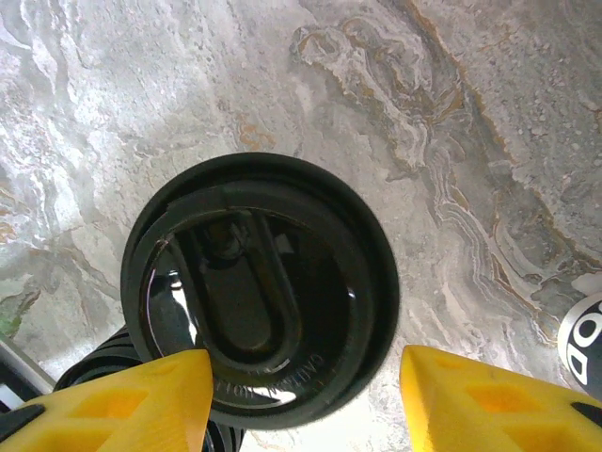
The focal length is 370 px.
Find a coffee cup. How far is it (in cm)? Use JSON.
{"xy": [259, 288], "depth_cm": 10.0}
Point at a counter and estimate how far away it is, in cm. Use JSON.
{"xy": [469, 94], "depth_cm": 20.5}
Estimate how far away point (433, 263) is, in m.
0.219
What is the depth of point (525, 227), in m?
0.212
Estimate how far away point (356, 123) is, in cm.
21.2
